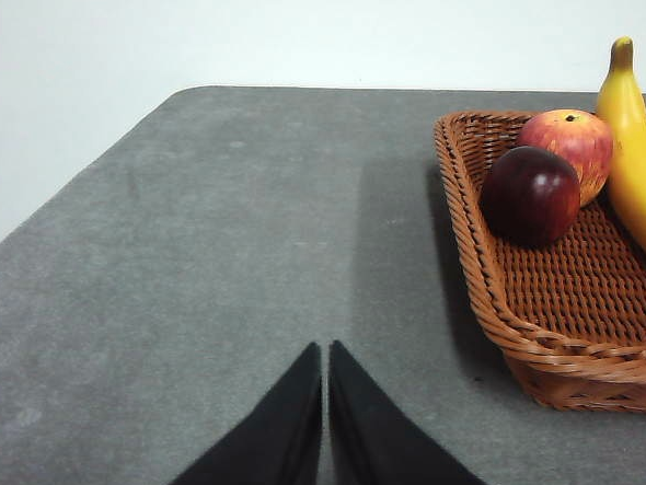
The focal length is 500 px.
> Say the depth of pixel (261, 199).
16.9 inches
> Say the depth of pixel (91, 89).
28.2 inches
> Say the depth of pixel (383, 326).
11.7 inches
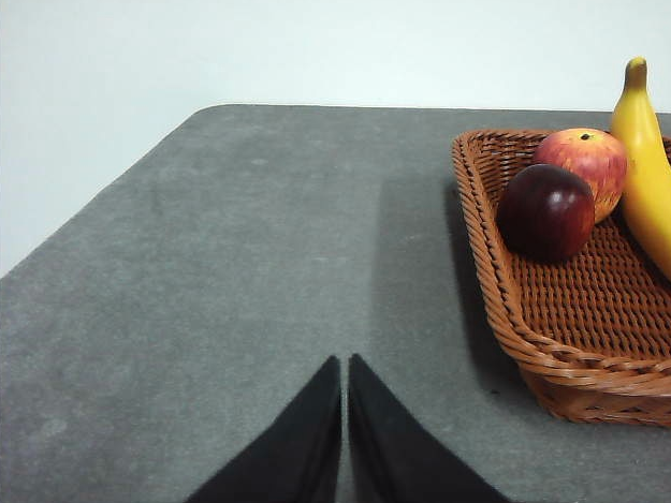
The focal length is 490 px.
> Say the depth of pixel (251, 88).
27.5 inches
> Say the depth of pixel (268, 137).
23.8 inches
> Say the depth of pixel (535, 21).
24.9 inches
